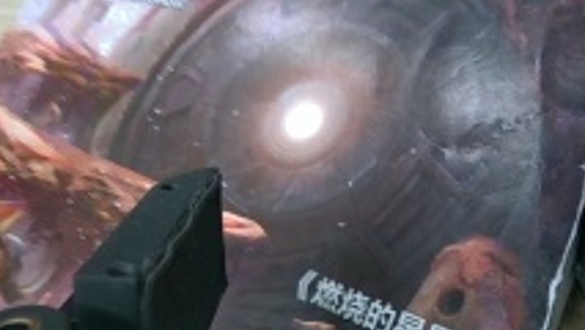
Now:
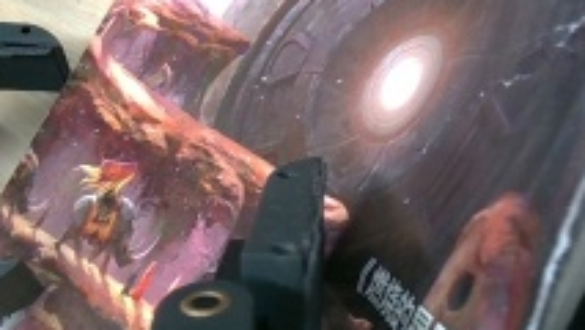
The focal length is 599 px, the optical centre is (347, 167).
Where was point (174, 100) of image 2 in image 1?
[63, 136]
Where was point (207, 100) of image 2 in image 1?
[98, 134]
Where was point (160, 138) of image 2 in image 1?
[50, 174]
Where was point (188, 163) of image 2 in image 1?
[81, 195]
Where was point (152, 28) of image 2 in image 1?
[38, 71]
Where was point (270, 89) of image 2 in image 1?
[164, 120]
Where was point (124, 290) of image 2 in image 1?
hidden
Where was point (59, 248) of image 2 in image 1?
out of view
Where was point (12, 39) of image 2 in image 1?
out of view
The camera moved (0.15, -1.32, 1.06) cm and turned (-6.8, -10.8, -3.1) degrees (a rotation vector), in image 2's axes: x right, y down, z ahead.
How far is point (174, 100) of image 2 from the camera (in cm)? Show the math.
Same point in image 1: (63, 136)
Lens distortion: small
Corrected for the turn = (63, 136) rotated by (6.8, 10.8, 3.1) degrees = (192, 57)
Parallax in y = 57 − 100 = -43 px
Pixels from centre = 57 − 167 = -110 px
Depth = (focal length × move down − pixels from centre × move ahead) / parallax = (599 × (-1.32) − (-110) × 1.06) / (-43) = (-790.68 − (-116.6)) / (-43) = -674.08 / (-43) = 15.7 cm
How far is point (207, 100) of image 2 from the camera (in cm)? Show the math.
Same point in image 1: (98, 134)
Lens distortion: small
Corrected for the turn = (98, 134) rotated by (6.8, 10.8, 3.1) degrees = (224, 56)
Parallax in y = 56 − 100 = -44 px
Pixels from centre = 56 − 167 = -111 px
Depth = (focal length × move down − pixels from centre × move ahead) / parallax = (599 × (-1.32) − (-111) × 1.06) / (-44) = (-790.68 − (-117.66)) / (-44) = -673.02 / (-44) = 15.3 cm
